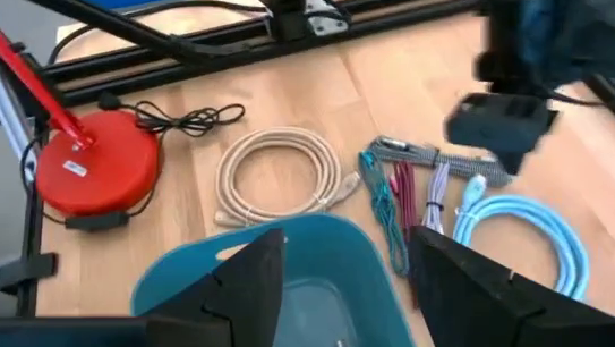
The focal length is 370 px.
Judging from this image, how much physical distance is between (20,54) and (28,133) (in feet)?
0.45

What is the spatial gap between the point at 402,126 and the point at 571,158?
0.20m

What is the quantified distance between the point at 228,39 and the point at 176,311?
0.55 metres

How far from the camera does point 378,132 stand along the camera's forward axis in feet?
1.56

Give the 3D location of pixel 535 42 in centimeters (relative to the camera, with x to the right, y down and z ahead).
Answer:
(14.6, -8.4, 23.5)

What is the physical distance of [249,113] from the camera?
19.62 inches

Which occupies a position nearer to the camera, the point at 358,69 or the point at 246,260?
the point at 246,260

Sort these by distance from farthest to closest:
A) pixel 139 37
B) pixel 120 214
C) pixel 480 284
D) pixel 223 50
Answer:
pixel 223 50 > pixel 139 37 > pixel 120 214 > pixel 480 284

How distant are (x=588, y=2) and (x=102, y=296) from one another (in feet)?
1.55

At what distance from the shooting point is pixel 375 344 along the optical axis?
311 millimetres

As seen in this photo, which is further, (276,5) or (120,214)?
(276,5)

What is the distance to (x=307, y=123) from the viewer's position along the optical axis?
48.6cm

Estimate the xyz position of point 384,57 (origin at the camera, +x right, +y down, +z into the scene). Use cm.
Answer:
(11.4, -17.1, 54.4)

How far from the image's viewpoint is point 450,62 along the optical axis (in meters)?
0.53

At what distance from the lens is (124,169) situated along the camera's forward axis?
1.395 ft

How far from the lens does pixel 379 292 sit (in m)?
0.28

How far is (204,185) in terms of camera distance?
442mm

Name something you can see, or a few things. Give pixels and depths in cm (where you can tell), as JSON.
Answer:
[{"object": "beige coil", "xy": [280, 176], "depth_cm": 44.4}, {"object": "teal bin", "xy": [180, 269], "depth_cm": 29.0}, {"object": "black cord", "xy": [197, 119]}]
